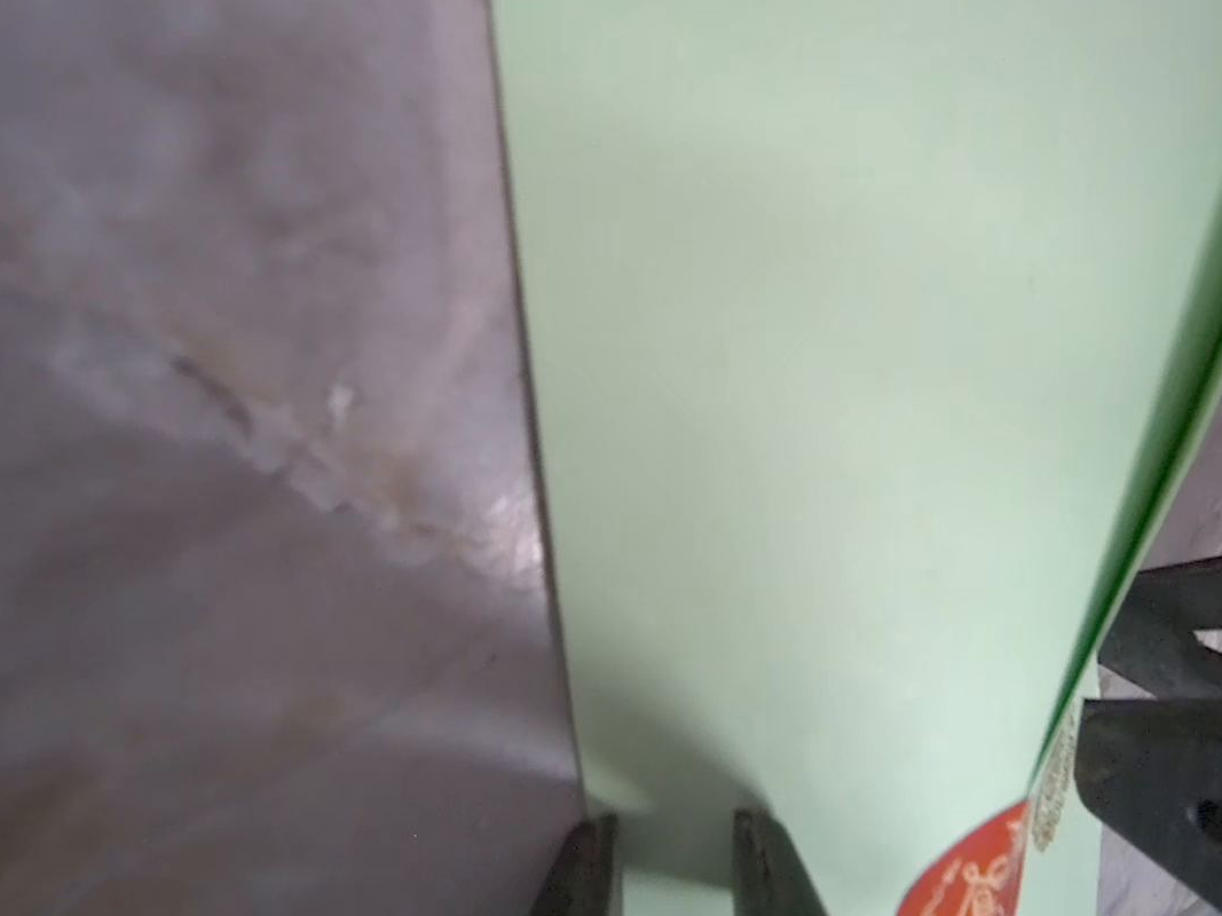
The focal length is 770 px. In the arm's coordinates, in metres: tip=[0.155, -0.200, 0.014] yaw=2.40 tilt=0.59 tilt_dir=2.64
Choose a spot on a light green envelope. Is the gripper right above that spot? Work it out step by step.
Light green envelope: at (911, 154)
Where the gripper would land: (680, 852)
Gap right in the picture ≈ 0.027 m
Gap up in the picture ≈ 0.077 m
Picture right, in the arm's axes = (cos(yaw), sin(yaw)) = (cos(2.40), sin(2.40)) = (-0.737, 0.675)
Picture up, in the arm's axes = (-sin(yaw), cos(yaw)) = (-0.675, -0.737)
Move = gap right * picture right + gap up * picture up = 0.027 * (-0.737, 0.675) + 0.077 * (-0.675, -0.737) = (-0.072, -0.039) m
New position = tip + move = (0.155, -0.200) + (-0.072, -0.039) = (0.083, -0.239) m
Length of the move = sqrt((-0.072)^2 + (-0.039)^2) = 0.082 m
Lined up (within 0.02 m)? 0.082 >= 0.02, so no
